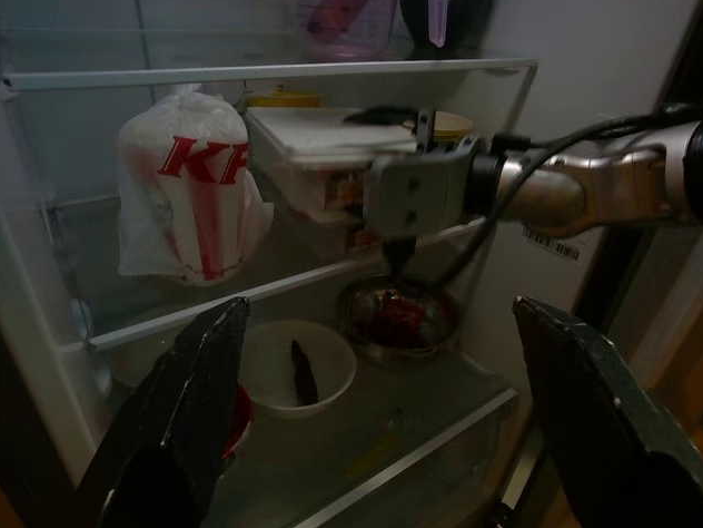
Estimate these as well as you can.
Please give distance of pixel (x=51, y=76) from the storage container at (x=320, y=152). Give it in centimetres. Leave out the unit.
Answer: 19.9
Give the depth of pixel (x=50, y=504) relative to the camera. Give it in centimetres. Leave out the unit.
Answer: 23.0
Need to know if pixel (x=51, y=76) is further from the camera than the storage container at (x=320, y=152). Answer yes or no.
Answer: No.
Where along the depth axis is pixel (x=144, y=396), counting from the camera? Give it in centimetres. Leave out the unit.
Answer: 7.4
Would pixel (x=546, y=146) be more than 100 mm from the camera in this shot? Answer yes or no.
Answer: Yes.
